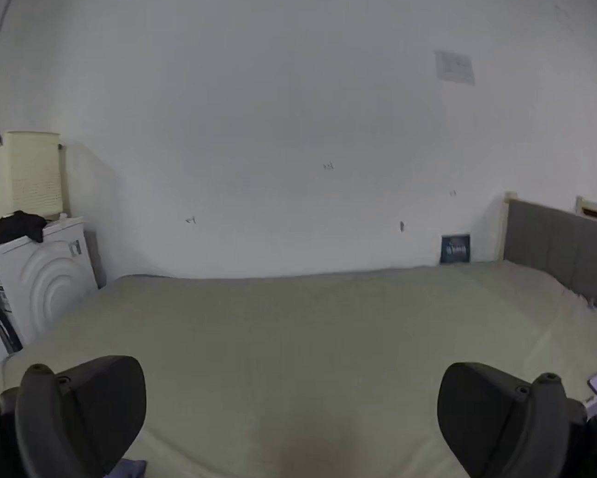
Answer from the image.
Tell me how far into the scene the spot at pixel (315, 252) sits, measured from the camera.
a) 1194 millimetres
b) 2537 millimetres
a
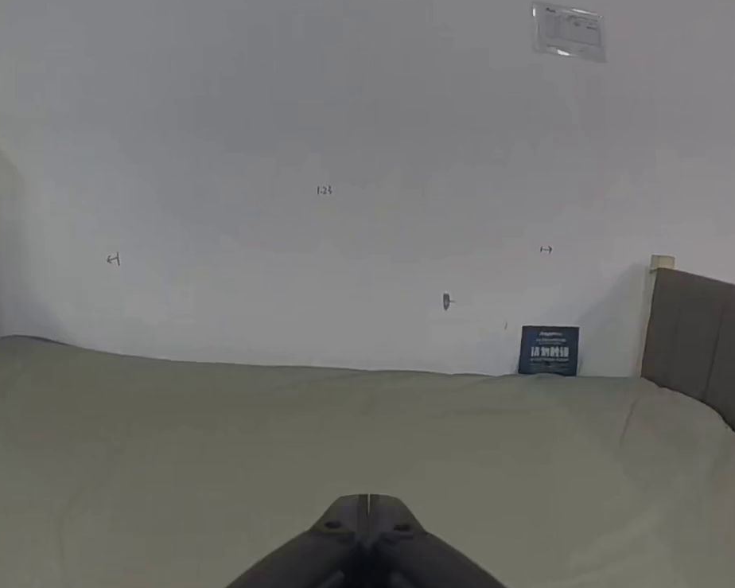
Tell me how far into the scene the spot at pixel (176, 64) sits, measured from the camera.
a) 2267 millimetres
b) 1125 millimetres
b
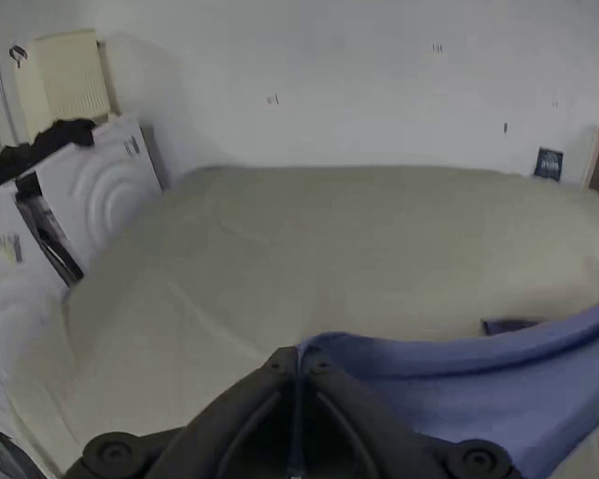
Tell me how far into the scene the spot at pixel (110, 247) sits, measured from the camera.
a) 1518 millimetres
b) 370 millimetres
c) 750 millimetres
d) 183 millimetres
c
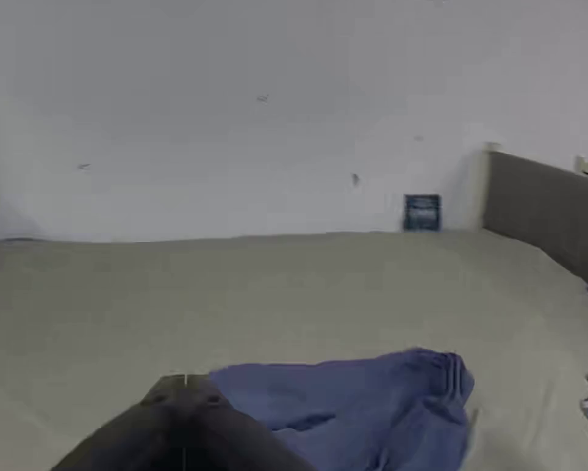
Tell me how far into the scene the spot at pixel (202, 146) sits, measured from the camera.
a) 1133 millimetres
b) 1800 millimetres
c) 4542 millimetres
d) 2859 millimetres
a
